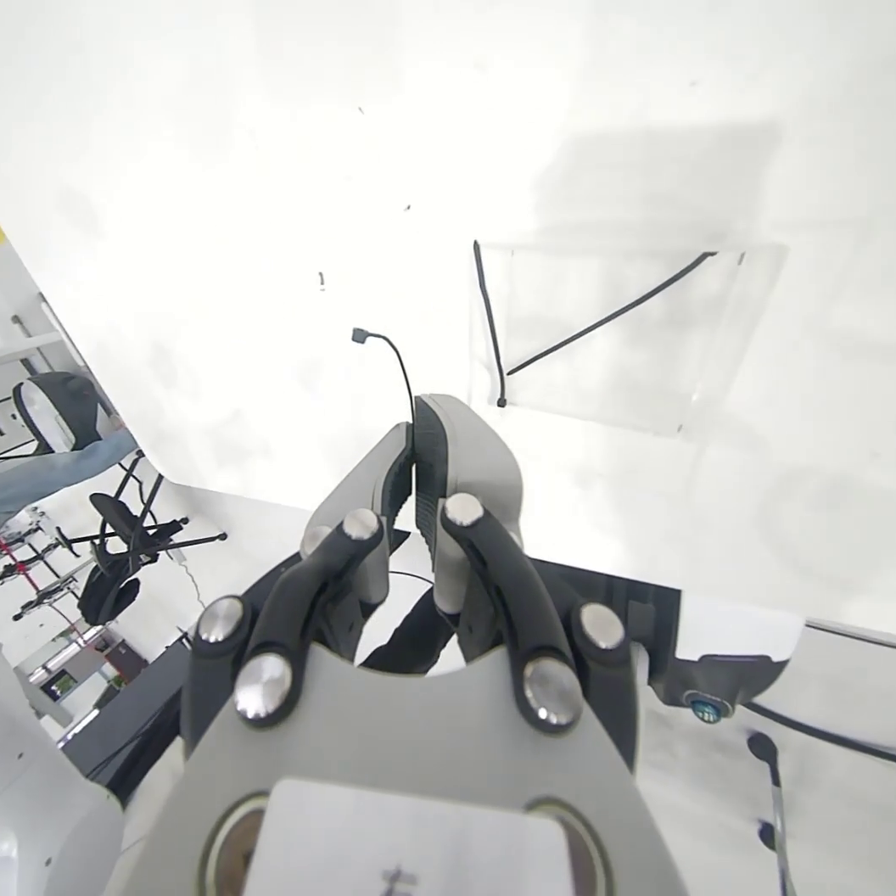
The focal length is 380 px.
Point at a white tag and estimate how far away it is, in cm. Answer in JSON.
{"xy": [327, 838], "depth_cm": 4.4}
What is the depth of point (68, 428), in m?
2.283
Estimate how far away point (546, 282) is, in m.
0.175
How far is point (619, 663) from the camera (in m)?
0.063
